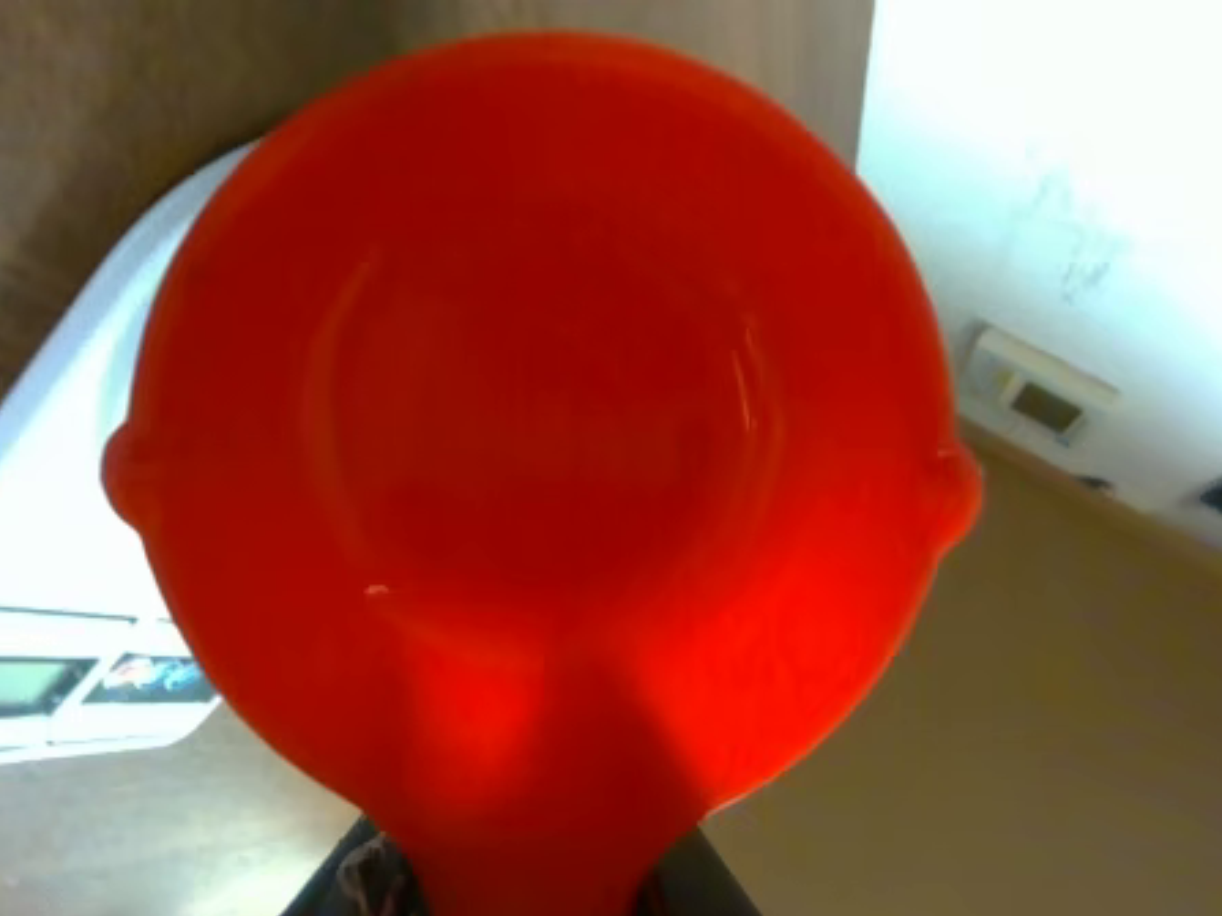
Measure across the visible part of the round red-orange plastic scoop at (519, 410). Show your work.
Physical span ≈ 7.3 cm
Endpoints: (296, 118), (789, 764)
Span in pixels = √((789 - 296)² + (764 - 118)²) = 813 px
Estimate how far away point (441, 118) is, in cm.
7.9
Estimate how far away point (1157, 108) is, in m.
0.47
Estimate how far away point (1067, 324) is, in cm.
69.5
